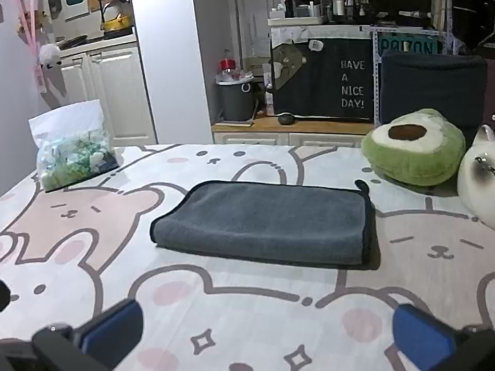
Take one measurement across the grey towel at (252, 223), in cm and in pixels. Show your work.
True size ≈ 30.4 cm
Edge pixels: (152, 223), (370, 224)
Size in pixels = √((370 − 152)² + (224 − 223)²) = 218 px
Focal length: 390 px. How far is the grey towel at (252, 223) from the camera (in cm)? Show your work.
Distance from the camera = focal length × true size / size in pixels = 390 × 30.4 / 218 = 54.4 cm
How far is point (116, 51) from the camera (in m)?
2.33
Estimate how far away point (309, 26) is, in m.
2.06
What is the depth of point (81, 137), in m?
0.76
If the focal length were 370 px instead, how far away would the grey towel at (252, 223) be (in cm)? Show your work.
Distance from the camera = focal length × true size / size in pixels = 370 × 30.4 / 218 = 51.6 cm
